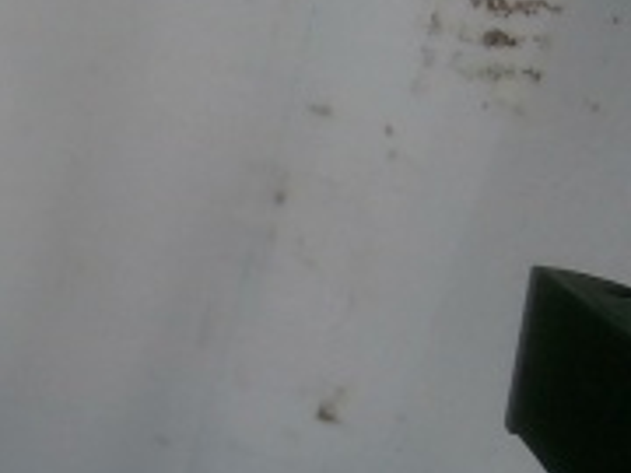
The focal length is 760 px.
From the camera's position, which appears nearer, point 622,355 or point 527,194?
point 622,355

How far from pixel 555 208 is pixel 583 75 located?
0.043 metres

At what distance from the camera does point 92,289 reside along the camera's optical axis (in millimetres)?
257

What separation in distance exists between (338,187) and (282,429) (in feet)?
0.277

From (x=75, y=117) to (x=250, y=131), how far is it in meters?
0.061

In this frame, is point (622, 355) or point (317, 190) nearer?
point (622, 355)

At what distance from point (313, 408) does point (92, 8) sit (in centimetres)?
15.6

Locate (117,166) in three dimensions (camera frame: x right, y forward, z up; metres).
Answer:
(-0.068, 0.257, 0.024)

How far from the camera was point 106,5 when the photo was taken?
25.6 centimetres

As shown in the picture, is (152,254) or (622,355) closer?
(622,355)

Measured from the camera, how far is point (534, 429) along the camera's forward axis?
10.8cm

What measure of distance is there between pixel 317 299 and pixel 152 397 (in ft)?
0.218

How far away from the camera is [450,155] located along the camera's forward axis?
0.264m

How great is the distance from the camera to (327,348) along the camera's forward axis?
262 millimetres

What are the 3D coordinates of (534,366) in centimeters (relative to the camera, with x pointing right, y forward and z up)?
(2.8, 10.8, -1.7)

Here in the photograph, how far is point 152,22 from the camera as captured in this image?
0.257m

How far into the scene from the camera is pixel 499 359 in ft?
0.872

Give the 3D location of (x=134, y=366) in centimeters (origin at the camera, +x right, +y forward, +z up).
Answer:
(-6.3, 25.8, -4.5)

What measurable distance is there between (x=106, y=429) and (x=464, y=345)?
126 mm

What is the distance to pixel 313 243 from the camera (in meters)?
0.261

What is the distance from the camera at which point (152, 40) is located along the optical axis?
257mm
